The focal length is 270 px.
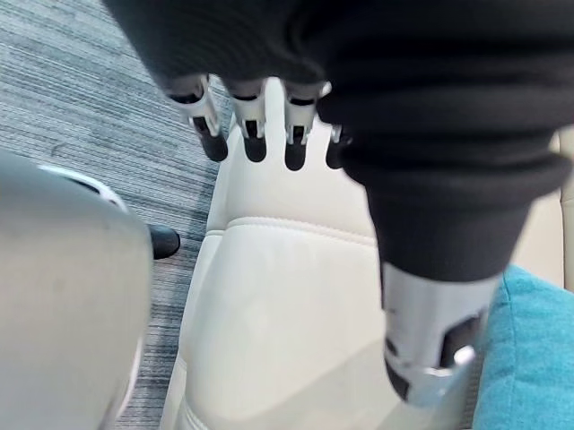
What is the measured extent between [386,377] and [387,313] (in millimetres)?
213

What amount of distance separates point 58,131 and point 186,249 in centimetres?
30.3

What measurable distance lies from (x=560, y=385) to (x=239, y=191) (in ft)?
1.05

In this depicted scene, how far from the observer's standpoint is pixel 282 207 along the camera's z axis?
0.801 ft

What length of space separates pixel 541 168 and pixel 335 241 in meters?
0.20

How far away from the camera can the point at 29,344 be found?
0.13m

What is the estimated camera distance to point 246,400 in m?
0.22

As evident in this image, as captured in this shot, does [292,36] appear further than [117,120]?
No

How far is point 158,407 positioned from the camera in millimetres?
497

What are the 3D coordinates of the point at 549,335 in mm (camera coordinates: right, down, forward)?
(223, 97, 233)

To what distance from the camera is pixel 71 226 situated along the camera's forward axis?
158mm

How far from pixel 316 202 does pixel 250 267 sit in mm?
83

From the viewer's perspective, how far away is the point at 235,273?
0.818ft

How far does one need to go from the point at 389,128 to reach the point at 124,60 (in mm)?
677

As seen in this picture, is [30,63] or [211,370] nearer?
[211,370]

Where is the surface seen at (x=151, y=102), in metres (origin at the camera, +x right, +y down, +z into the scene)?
(-0.287, -0.245, 0.544)

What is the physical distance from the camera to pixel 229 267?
0.26 meters

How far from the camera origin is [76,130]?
1.608ft

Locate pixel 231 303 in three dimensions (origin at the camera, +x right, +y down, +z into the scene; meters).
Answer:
(-0.056, 0.071, 0.243)

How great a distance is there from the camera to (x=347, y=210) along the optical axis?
0.788ft

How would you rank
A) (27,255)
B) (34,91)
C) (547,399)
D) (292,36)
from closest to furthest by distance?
(292,36), (27,255), (547,399), (34,91)

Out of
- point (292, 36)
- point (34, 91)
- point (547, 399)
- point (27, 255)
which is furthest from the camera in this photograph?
point (34, 91)

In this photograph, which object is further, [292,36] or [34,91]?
[34,91]
